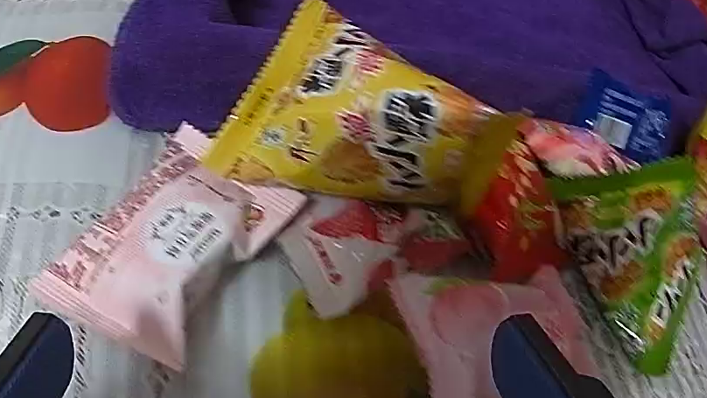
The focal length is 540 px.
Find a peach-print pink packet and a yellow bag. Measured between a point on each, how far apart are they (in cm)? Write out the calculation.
Peach-print pink packet: at (478, 332), depth ≈ 14.8 cm
Yellow bag: at (355, 122), depth ≈ 14.4 cm
Gap in the image plane ≈ 7.2 cm
Depth gap = 14.8 - 14.4 = 0.4 cm
Total distance = sqrt(gap in the image plane^2 + depth gap^2) = sqrt(7.2^2 + 0.4^2) = 7.2 cm
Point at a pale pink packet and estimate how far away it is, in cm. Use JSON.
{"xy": [163, 254], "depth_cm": 14.9}
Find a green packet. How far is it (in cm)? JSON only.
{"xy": [644, 262], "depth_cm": 16.3}
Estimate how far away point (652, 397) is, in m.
0.160
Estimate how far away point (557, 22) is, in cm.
30.0
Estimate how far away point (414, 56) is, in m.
0.196
